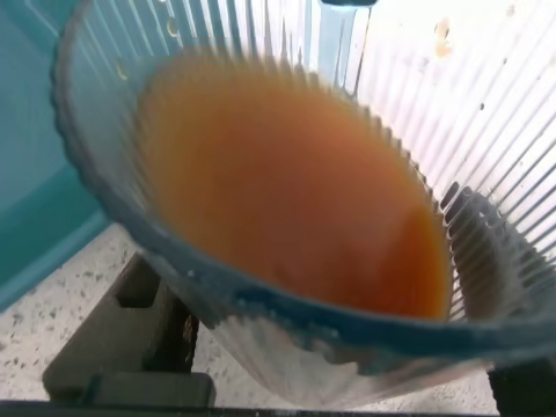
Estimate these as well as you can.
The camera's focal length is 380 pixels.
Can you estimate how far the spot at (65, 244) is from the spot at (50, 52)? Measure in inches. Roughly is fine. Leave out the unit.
5
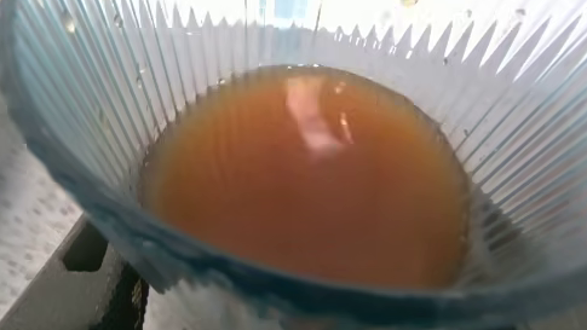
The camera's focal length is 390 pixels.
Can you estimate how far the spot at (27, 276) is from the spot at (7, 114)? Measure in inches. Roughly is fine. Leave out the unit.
4
